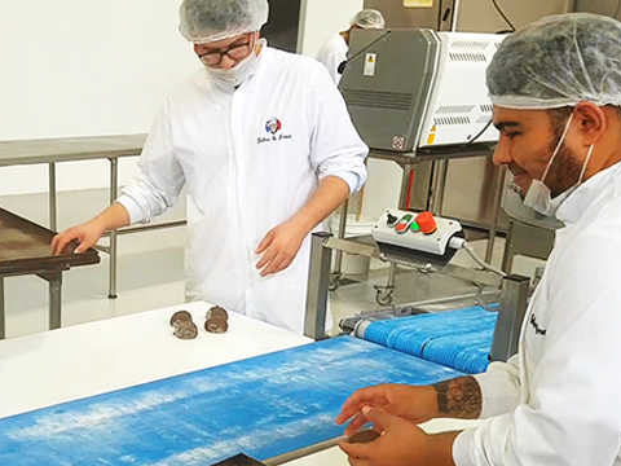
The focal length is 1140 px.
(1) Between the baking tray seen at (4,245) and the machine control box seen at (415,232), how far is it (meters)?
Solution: 1.28
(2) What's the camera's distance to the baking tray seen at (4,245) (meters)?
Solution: 3.33
